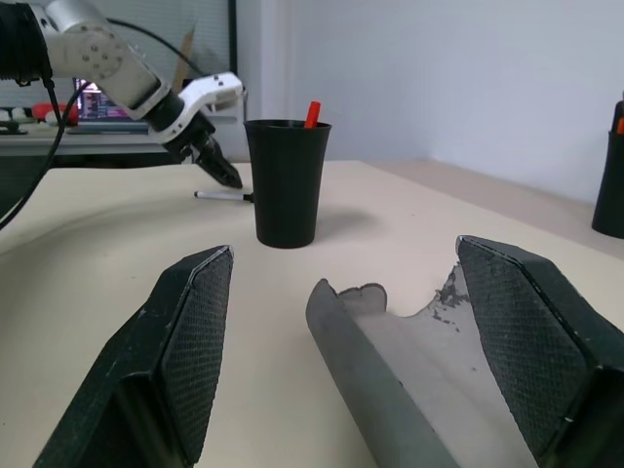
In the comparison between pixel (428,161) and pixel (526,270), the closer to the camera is pixel (526,270).
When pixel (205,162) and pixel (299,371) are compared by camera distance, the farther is pixel (205,162).
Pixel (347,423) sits 18 cm from the camera.
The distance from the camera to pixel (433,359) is 23 cm.
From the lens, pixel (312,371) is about 21 cm away.
